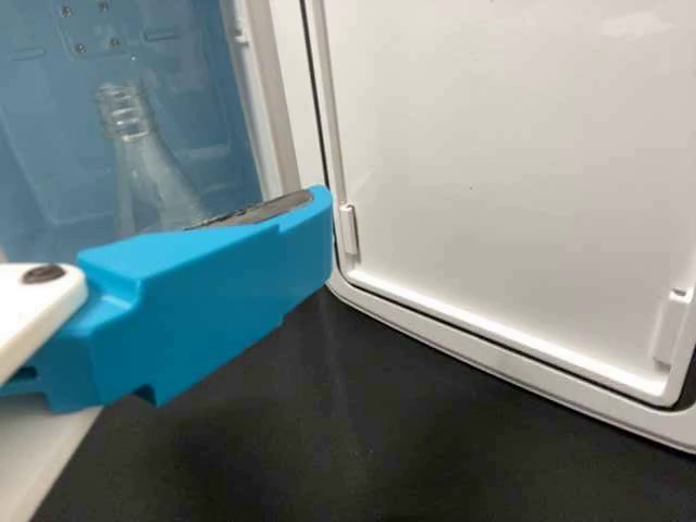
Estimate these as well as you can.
The estimated depth of the surface at (443, 49) from the camera is 215 mm.
In this image, the depth of the surface at (26, 234) is roughly 433 mm.
From the viewpoint of this photo, the surface at (249, 395) is 289 mm away.
The distance between the lens and the surface at (175, 419) is 282 mm.
